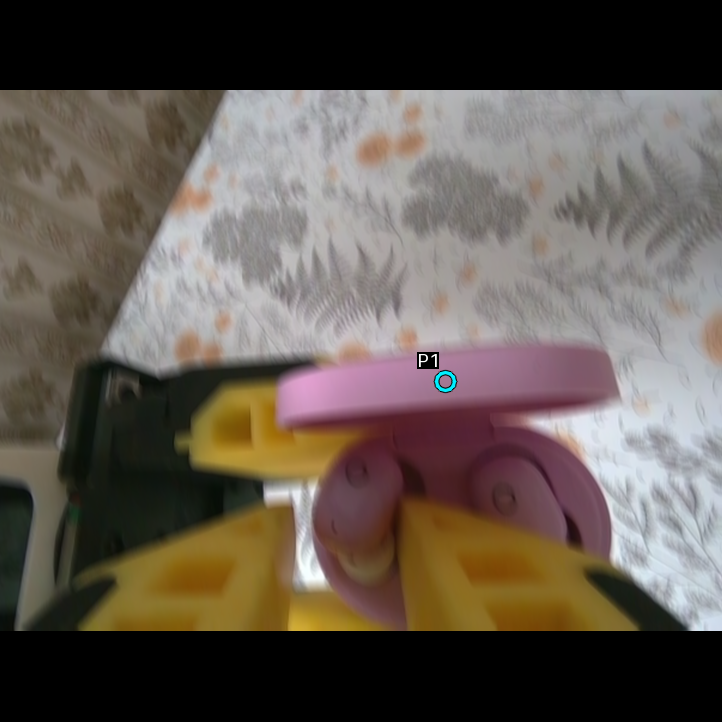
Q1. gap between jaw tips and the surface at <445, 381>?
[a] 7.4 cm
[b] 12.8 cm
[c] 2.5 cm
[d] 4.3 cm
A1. d

